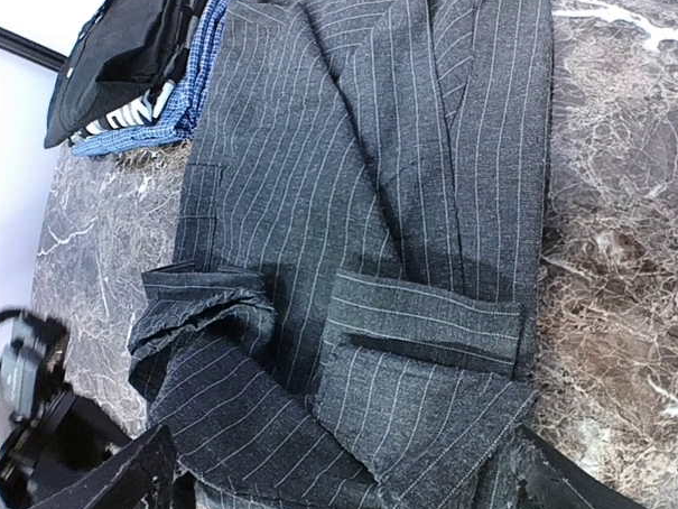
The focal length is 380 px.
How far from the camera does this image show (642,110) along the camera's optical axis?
5.58 inches

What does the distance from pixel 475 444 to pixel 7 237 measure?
0.784 m

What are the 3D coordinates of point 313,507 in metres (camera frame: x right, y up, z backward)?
(-0.011, -0.108, -0.139)

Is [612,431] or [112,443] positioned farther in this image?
[112,443]

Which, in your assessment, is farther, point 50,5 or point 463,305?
point 50,5

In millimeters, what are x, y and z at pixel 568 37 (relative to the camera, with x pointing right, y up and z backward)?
(129, 122, -165)

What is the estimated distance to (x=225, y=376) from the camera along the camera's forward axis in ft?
0.612

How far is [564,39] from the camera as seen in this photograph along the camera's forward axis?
16.7cm

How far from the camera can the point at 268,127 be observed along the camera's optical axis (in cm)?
24.7

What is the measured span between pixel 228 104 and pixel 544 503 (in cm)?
29.6

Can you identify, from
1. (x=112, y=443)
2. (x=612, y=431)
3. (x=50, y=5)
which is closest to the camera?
(x=612, y=431)

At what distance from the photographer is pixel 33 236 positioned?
565 millimetres

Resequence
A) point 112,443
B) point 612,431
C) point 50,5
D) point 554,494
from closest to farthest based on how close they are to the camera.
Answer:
point 554,494
point 612,431
point 112,443
point 50,5

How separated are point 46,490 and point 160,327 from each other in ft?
0.388

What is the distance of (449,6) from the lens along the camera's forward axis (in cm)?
18.5

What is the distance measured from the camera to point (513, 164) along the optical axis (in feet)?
0.523

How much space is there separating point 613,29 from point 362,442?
0.827ft

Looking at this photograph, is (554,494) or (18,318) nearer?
(554,494)

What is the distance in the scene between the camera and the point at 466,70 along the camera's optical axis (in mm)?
179

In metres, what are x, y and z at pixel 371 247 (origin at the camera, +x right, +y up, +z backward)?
(0.016, 0.004, -0.189)

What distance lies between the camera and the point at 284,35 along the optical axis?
248 mm

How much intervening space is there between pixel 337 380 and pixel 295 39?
0.717 feet

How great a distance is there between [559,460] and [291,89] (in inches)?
9.59
